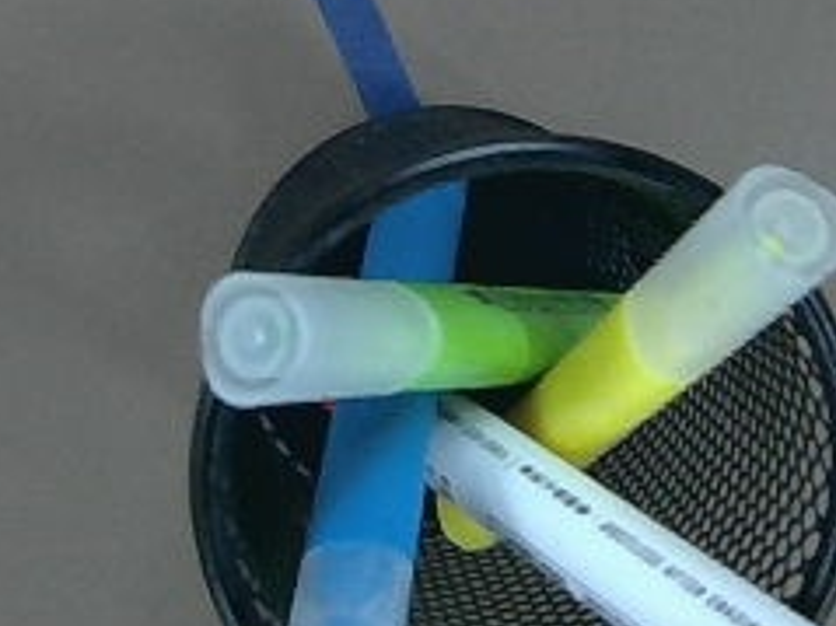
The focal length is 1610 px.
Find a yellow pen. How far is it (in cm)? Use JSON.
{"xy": [774, 236], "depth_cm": 19.9}
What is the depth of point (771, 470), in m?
0.243
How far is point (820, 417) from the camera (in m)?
0.227
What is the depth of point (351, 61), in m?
0.306
